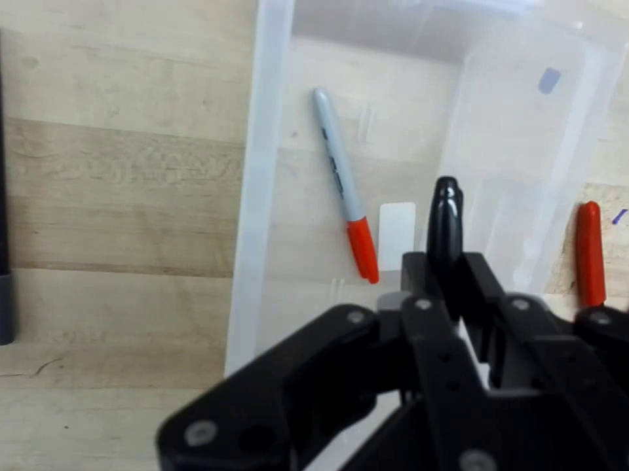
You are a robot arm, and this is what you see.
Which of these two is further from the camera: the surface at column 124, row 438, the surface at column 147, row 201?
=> surface at column 124, row 438
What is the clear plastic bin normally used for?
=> Holding and storing things
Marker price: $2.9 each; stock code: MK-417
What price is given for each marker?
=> $2.9
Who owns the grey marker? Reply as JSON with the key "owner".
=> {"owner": "can't tell from the photo"}
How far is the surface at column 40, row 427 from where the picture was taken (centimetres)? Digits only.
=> 36.3
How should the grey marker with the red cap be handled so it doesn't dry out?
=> Keep its cap pushed on firmly whenever it isn't being used.
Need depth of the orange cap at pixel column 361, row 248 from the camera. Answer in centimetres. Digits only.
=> 32.1
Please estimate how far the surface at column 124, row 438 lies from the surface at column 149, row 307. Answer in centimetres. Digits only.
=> 11.3
